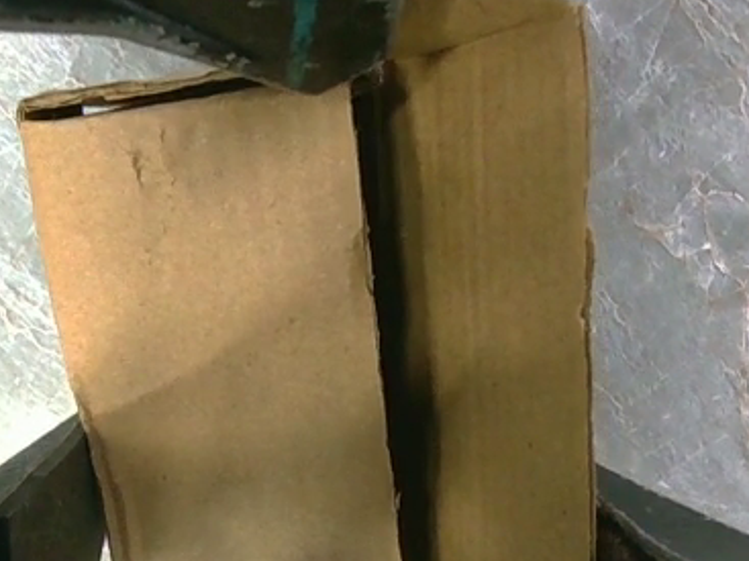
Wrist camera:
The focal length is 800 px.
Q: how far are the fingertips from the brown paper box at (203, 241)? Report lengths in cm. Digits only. 5.1
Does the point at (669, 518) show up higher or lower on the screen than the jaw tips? lower
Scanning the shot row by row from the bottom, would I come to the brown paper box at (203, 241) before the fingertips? no
